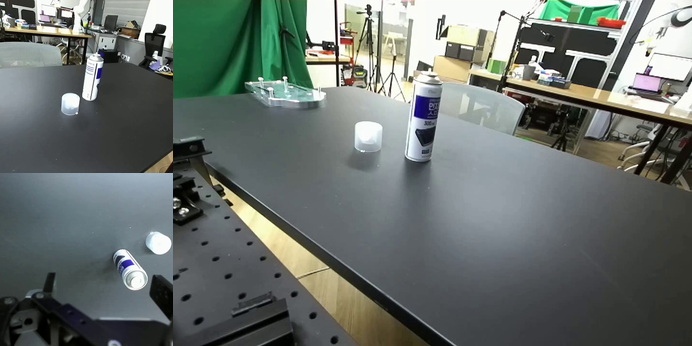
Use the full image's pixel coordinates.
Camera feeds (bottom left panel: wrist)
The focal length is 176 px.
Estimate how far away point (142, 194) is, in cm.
54.1
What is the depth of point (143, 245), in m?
0.595
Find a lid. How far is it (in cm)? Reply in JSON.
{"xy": [159, 243], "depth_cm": 52.0}
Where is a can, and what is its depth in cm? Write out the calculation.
Pixel: (129, 269)
Edges: (121, 275), (138, 263)
Span in pixels = sqrt((138 - 121)^2 + (275 - 263)^2) = 21 px
Actual span ≈ 5.6 cm
Depth = focal length * actual span / span in pixels = 176 * 5.6 / 21 = 46.9 cm
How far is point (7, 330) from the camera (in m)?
0.086
